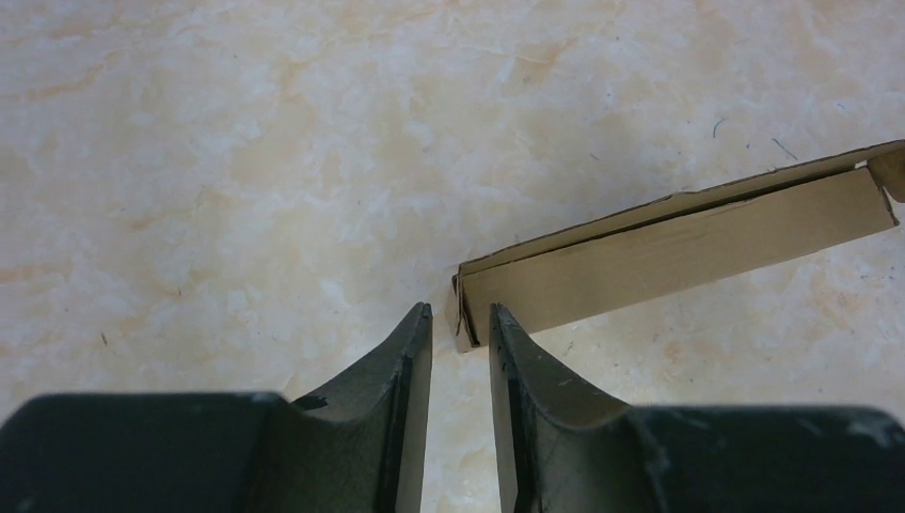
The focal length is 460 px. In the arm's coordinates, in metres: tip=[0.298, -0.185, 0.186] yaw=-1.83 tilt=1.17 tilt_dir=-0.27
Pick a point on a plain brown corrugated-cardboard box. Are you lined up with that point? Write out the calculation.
Plain brown corrugated-cardboard box: at (696, 237)
Where the gripper would land if lowered vertically: (454, 359)
Error right in the picture ≈ 0.101 m
Error up in the picture ≈ 0.040 m
Picture right, in the arm's axes = (cos(yaw), sin(yaw)) = (cos(-1.83), sin(-1.83)) = (-0.256, -0.967)
Picture up, in the arm's axes = (-sin(yaw), cos(yaw)) = (0.967, -0.256)
Move = error right × picture right + error up × picture up = 0.101 × (-0.256, -0.967) + 0.040 × (0.967, -0.256) = (0.013, -0.108) m
New position = tip + move = (0.298, -0.185) + (0.013, -0.108) = (0.311, -0.293) m
Distance to move = √(0.013² + (-0.108)²) = 0.109 m
Lined up (within 0.02 m)? 0.109 ≥ 0.02, so no
